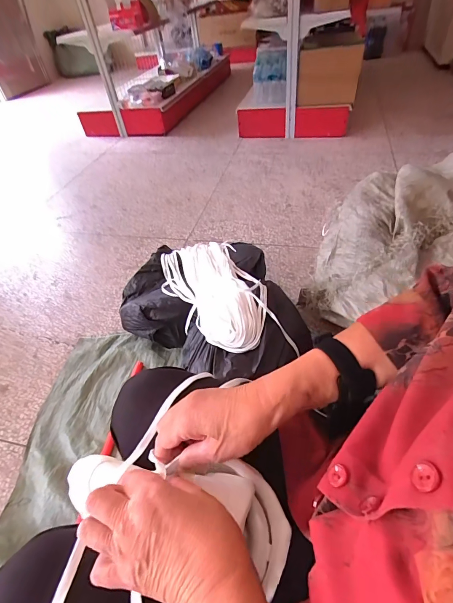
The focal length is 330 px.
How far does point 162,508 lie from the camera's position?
9.64 inches

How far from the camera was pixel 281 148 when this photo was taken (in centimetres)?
229.1

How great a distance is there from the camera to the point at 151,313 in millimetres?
960

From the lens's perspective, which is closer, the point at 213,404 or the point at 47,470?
the point at 213,404

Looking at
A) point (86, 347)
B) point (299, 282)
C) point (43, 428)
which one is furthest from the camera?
point (299, 282)

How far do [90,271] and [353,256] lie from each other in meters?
1.075

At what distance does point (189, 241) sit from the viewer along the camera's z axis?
1514mm

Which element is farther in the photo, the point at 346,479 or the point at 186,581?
the point at 186,581

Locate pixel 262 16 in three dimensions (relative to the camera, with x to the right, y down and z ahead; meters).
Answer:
(0.231, -1.850, 2.113)

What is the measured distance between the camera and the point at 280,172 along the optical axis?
2066 millimetres

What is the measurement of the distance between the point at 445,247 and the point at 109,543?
2.868 ft

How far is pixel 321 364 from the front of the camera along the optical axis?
30.8 centimetres

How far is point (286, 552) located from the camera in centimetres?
27.8

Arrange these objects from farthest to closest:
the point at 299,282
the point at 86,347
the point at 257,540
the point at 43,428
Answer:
the point at 299,282 > the point at 86,347 > the point at 43,428 > the point at 257,540

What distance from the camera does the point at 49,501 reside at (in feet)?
2.470

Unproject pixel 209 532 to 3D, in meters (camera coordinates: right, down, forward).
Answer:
(-0.012, 0.168, 0.237)

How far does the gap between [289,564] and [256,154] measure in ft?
7.853

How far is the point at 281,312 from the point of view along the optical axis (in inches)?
36.21

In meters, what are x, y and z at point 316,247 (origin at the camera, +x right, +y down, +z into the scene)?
(0.388, -0.230, 1.399)

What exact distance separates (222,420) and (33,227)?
1.905 m

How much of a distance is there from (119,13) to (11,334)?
87.94 inches

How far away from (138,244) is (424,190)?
116.2cm

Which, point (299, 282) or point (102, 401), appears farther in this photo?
point (299, 282)
